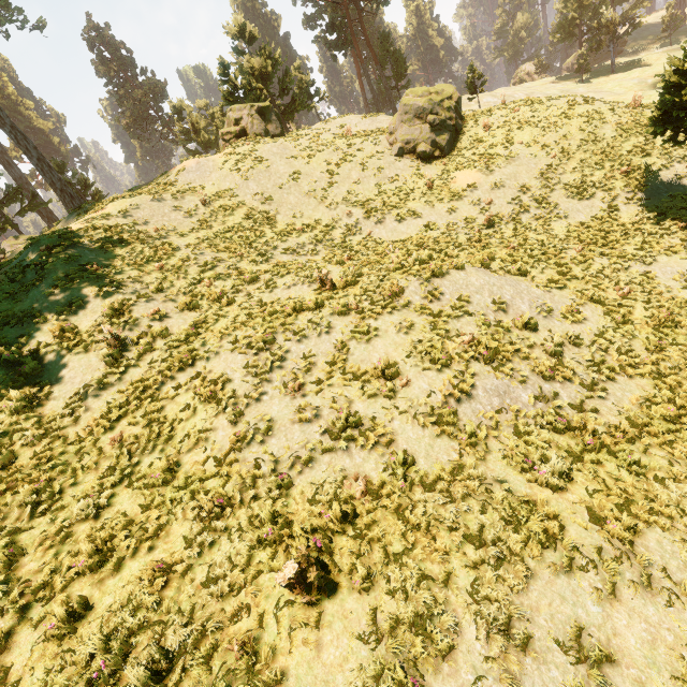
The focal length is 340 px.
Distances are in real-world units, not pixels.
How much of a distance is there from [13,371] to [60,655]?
785 cm

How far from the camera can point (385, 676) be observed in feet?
13.8

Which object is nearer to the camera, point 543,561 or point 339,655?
point 339,655

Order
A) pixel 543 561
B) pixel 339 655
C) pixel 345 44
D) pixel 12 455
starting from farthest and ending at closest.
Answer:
pixel 345 44, pixel 12 455, pixel 543 561, pixel 339 655

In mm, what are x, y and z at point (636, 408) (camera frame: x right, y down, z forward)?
(7105, 1577, 8344)

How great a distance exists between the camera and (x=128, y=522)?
6277 mm

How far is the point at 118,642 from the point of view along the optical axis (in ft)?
15.2

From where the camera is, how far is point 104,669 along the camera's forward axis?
4.44 meters

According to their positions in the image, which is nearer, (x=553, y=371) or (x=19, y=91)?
(x=553, y=371)

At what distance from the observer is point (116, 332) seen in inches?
393

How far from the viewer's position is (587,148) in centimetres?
1850

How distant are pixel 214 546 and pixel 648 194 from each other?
2243 cm

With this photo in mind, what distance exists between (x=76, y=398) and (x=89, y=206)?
1750cm

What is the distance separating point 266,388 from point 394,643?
5.75 metres

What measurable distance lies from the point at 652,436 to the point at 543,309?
4.81 meters

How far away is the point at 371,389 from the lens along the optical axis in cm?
848

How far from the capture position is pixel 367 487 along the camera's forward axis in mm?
6398

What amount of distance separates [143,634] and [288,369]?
577 centimetres

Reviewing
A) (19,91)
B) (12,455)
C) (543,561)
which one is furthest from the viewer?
(19,91)

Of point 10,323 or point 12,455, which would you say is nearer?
point 12,455

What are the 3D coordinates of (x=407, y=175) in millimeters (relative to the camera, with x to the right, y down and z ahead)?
(3716, -9774, 19984)

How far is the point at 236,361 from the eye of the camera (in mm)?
9477

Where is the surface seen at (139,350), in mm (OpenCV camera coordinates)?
(-5944, 203, 9984)
